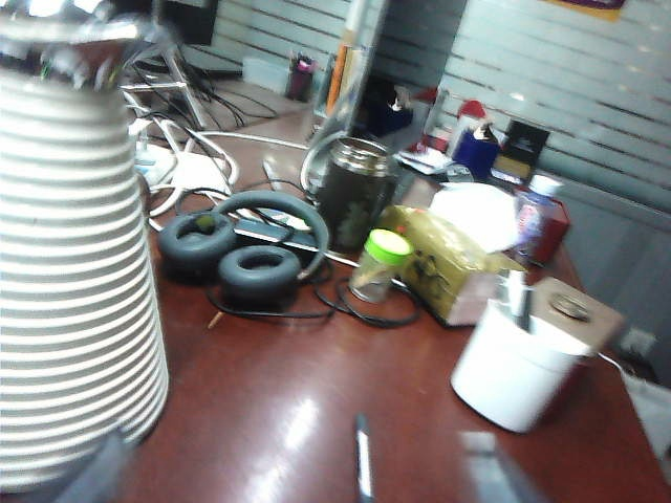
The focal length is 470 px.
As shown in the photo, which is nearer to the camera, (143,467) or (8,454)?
(8,454)

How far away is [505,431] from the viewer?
1.492ft

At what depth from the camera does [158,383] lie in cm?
35.0

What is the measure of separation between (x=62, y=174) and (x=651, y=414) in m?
1.842

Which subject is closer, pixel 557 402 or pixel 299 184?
pixel 557 402

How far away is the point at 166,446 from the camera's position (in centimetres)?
34.2

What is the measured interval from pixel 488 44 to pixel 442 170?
592 millimetres

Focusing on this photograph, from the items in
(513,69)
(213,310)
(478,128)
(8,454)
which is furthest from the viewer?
(513,69)

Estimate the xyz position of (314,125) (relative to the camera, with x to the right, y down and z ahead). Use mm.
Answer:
(-89, -373, 1389)

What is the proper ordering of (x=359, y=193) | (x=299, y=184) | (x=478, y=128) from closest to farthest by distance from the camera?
(x=359, y=193) → (x=299, y=184) → (x=478, y=128)

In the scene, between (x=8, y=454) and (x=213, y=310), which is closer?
(x=8, y=454)

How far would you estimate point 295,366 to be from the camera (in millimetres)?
455

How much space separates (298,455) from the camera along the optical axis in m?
0.366

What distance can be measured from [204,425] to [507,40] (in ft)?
5.236

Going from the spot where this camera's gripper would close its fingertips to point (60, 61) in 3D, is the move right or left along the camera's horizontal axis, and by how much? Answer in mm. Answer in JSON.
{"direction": "left", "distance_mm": 125}

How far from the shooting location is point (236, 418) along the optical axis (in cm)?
38.1

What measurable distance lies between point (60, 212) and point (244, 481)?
215 mm

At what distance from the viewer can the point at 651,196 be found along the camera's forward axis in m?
1.620

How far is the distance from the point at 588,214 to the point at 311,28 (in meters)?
1.148

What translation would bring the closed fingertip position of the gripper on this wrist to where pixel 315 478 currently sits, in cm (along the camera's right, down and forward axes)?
(-1.2, 12.9, 25.8)

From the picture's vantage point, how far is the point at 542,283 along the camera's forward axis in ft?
1.854

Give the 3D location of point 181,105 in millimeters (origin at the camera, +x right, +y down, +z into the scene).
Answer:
(-355, -322, 1043)

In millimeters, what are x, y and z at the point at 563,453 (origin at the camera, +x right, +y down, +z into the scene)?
(206, 189, 450)

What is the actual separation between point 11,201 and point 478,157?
51.96 inches

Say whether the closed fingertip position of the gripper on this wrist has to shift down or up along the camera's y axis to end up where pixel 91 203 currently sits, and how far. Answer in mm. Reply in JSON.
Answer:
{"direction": "up", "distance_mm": 65}

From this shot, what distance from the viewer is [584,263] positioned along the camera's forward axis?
1669 millimetres

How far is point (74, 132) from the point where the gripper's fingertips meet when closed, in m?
0.219
